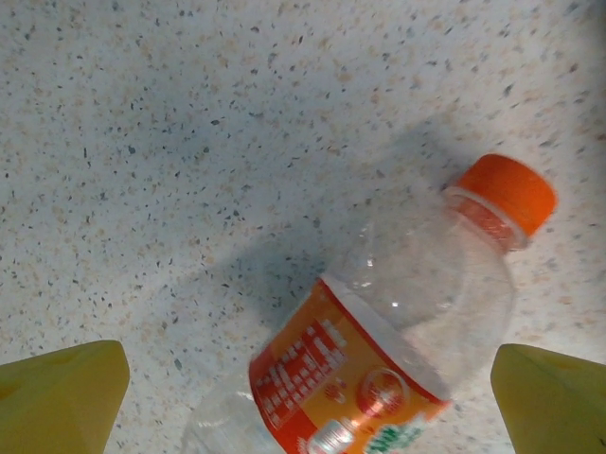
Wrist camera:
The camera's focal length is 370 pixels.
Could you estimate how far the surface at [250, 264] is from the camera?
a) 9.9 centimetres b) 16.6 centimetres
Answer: b
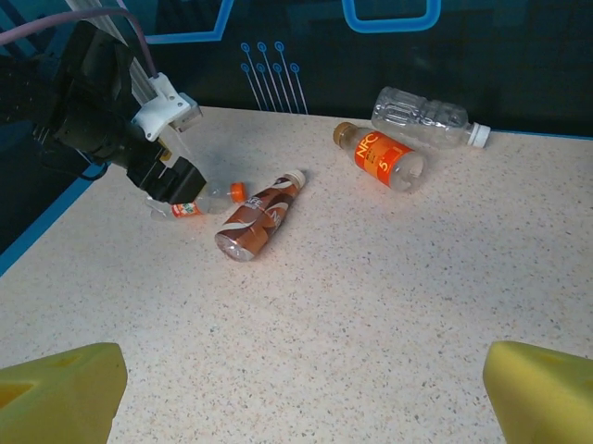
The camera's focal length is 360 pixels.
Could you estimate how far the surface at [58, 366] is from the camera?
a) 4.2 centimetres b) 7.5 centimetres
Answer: b
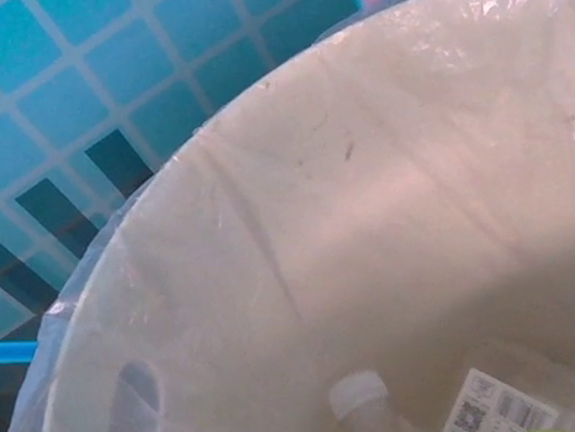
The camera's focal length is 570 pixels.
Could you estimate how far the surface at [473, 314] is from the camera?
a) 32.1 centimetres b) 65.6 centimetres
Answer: a
